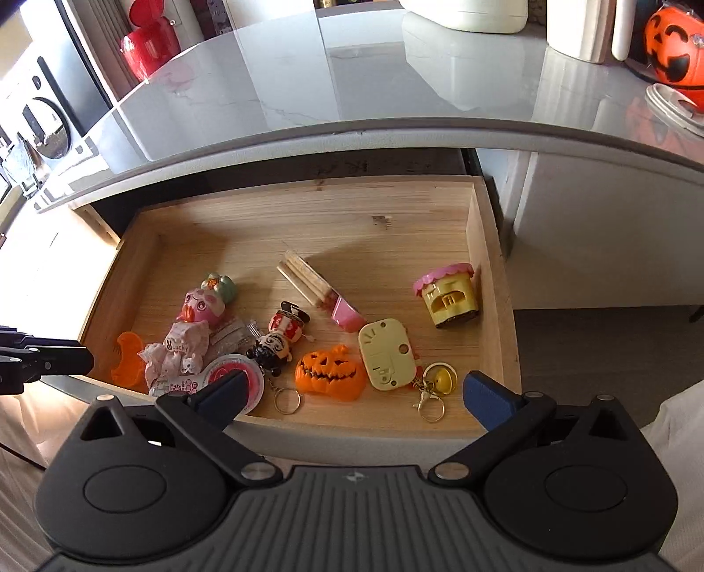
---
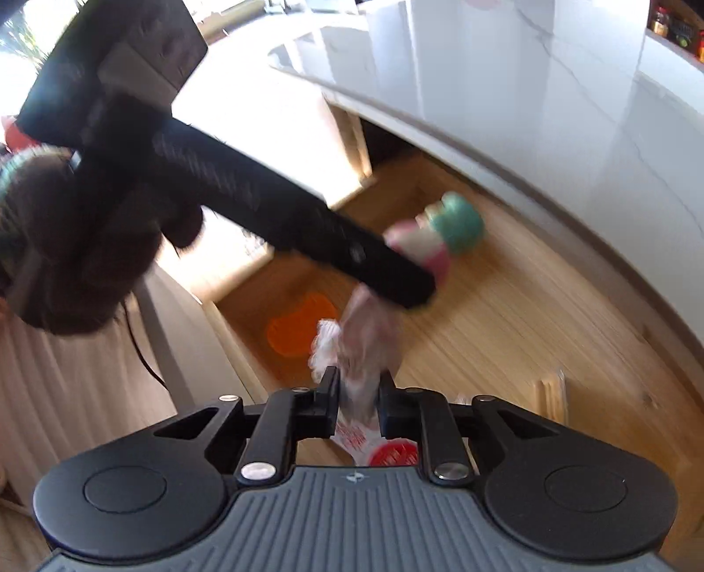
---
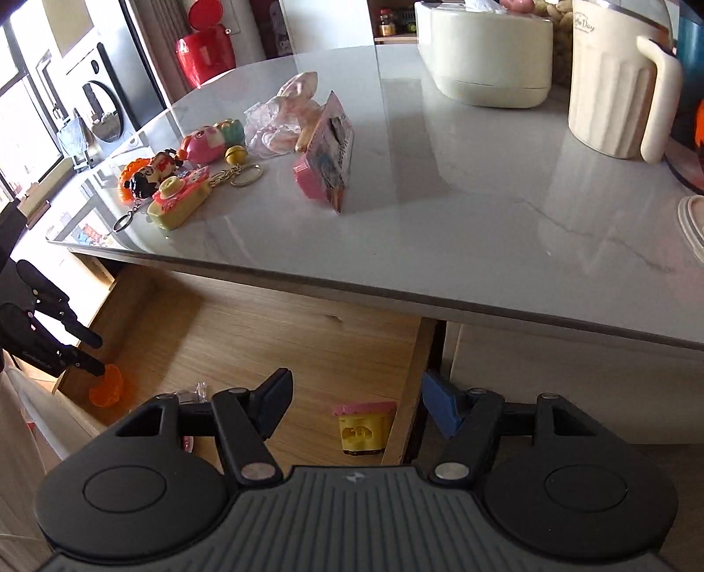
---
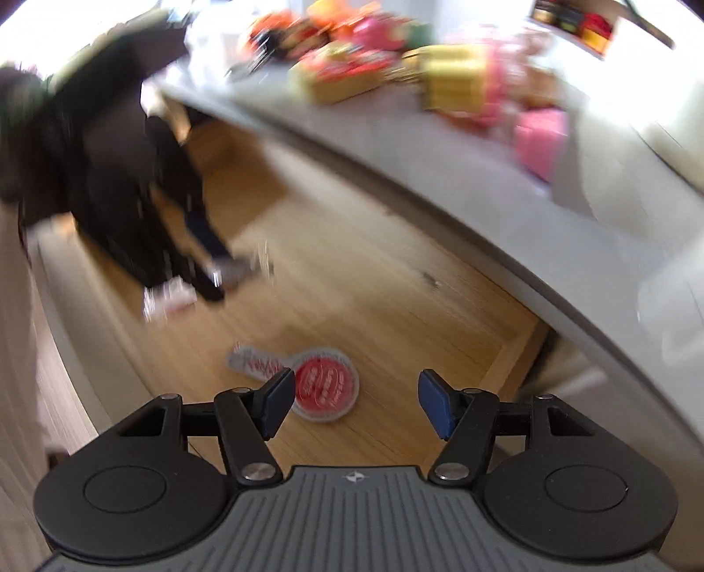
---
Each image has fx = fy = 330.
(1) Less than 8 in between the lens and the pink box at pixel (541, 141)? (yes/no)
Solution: yes
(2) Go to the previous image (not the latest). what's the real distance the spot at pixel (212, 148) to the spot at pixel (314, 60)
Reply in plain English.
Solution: 15.8 in or so.
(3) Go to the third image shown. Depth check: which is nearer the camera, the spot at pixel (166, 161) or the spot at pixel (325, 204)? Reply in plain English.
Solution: That would be the spot at pixel (325, 204).
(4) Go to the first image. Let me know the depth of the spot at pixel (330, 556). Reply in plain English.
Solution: It's 1.5 in away.
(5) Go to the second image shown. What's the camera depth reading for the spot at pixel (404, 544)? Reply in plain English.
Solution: Maybe 1.5 in.
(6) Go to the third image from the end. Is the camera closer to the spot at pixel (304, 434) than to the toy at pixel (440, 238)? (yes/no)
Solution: yes
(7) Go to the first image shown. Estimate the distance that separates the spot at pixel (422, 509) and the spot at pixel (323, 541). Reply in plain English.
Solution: Somewhere around 0.7 in.
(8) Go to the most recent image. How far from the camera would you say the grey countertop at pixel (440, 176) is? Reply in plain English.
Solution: I'd say 5.9 in.
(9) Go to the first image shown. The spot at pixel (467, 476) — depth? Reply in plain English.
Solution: Looks like 2.1 in.
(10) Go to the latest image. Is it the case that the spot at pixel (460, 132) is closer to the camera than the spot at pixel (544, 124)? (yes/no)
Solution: no
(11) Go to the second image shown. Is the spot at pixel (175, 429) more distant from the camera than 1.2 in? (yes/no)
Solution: yes
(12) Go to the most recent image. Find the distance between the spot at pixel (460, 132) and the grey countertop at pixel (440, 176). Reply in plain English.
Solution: Approximately 1.7 in.
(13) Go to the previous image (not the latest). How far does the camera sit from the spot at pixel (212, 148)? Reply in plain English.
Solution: The spot at pixel (212, 148) sits about 10.4 in away.
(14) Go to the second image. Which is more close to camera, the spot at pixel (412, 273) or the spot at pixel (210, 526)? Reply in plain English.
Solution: The spot at pixel (210, 526), it seems.
